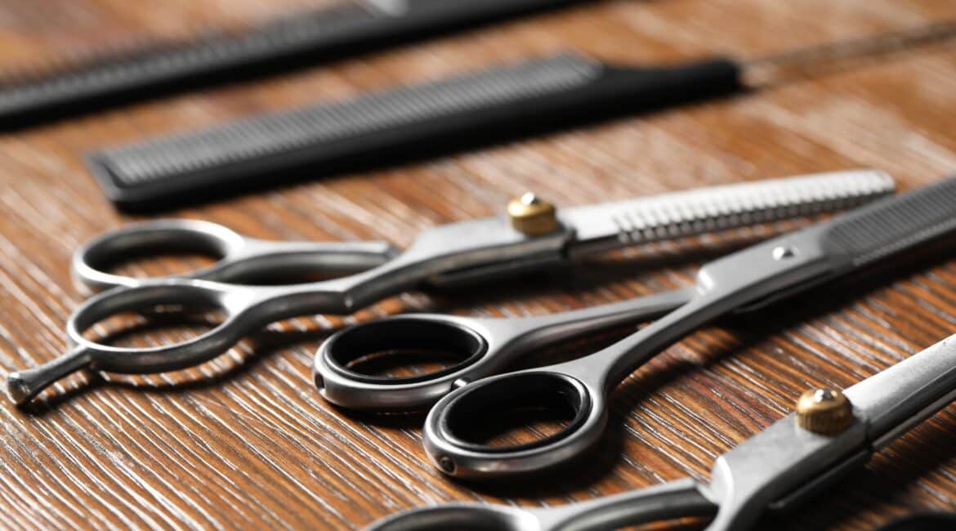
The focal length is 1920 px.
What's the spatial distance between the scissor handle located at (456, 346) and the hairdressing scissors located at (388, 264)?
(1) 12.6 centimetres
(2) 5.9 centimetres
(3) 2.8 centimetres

3

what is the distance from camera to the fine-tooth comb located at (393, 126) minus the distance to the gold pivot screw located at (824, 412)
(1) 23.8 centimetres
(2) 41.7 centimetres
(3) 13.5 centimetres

3

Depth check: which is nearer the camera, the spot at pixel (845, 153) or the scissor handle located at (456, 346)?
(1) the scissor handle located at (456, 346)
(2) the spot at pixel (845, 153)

1

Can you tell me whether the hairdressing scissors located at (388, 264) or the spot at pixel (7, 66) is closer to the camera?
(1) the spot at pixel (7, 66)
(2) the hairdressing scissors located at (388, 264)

2

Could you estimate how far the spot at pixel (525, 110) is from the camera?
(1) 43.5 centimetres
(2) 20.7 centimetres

1

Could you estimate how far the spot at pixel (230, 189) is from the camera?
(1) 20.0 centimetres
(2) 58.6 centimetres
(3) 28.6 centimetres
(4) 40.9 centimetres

4

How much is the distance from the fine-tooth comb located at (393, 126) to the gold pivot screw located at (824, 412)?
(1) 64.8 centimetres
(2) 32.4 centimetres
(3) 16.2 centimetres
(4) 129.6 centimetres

3

